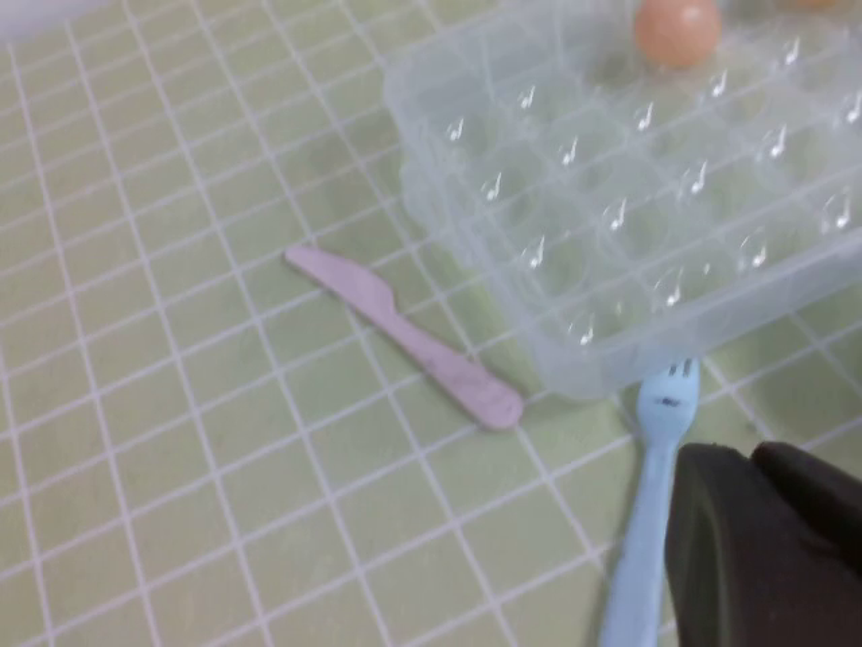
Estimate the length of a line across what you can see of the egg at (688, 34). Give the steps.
True size ≈ 4.8 cm
Endpoints: (635, 34), (719, 34)
Size in the image = 719 - 635 = 84 px
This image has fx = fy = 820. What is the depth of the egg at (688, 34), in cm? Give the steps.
Distance = focal length × true size / size in the image = 820 × 4.8 / 84 = 46.9 cm
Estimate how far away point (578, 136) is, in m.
0.484
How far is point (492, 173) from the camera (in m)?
0.482
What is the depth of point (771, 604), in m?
0.072
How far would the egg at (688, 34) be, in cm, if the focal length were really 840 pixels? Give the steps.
Distance = focal length × true size / size in the image = 840 × 4.8 / 84 = 48.0 cm
